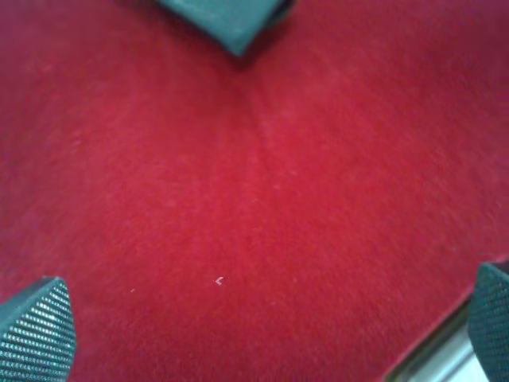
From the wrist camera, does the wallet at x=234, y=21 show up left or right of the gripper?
I'm going with left.
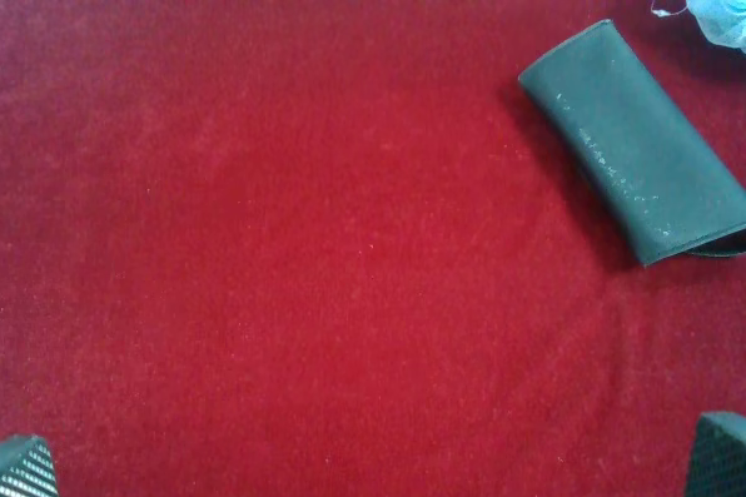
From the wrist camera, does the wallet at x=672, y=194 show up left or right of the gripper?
I'm going with right.
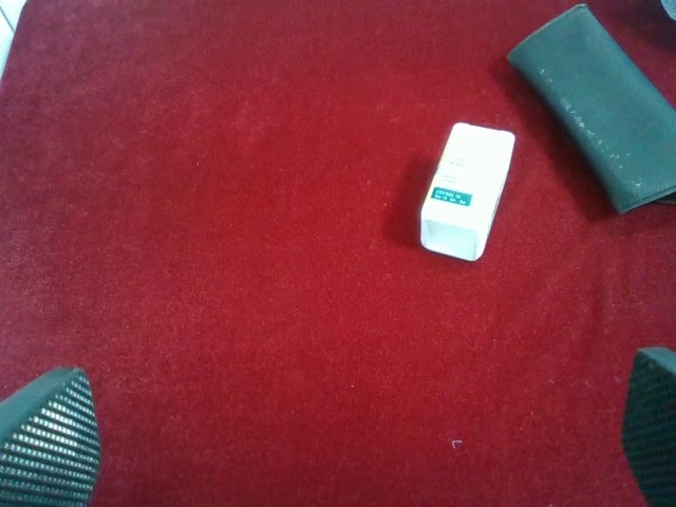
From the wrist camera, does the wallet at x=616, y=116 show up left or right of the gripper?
I'm going with right.
